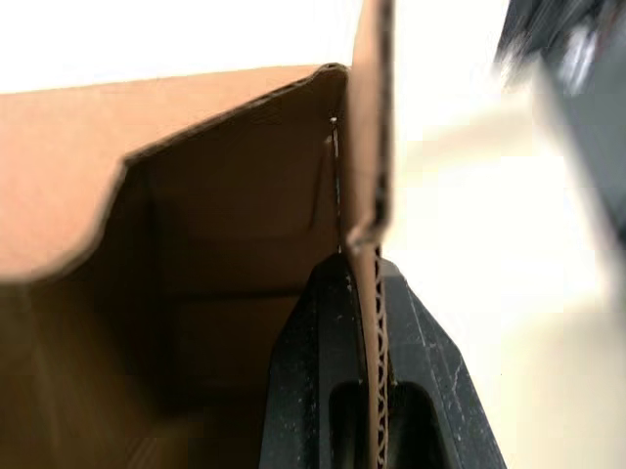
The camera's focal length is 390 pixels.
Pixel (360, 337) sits 6.5 centimeters from the camera.
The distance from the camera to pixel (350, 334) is 6.4 centimeters.
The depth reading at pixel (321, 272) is 7.6 centimeters.
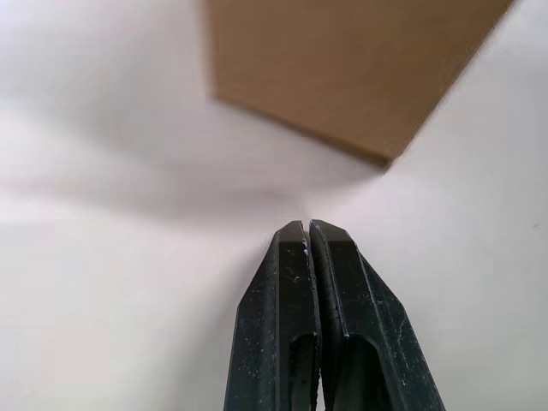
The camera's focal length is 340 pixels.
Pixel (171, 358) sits 8.4 centimeters from the camera.
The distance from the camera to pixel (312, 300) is 6.3 centimeters.
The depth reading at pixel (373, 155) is 11.3 centimeters.
